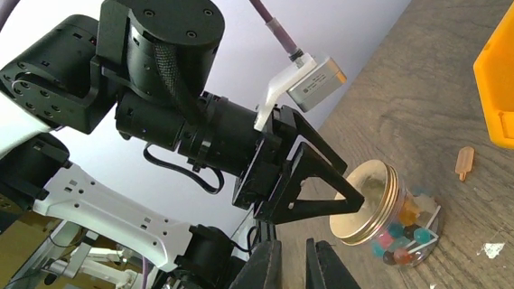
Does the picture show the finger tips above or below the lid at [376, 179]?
Below
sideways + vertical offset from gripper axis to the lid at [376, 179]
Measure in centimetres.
7.6 cm to the right, 10.1 cm down
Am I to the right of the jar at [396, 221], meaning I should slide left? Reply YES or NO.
NO
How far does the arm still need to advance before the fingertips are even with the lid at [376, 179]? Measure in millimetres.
About 201 mm
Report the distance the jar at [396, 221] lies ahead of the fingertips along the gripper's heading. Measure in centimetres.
About 17.6 cm
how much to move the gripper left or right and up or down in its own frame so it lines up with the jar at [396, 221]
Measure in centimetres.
9.1 cm to the right, 12.9 cm down
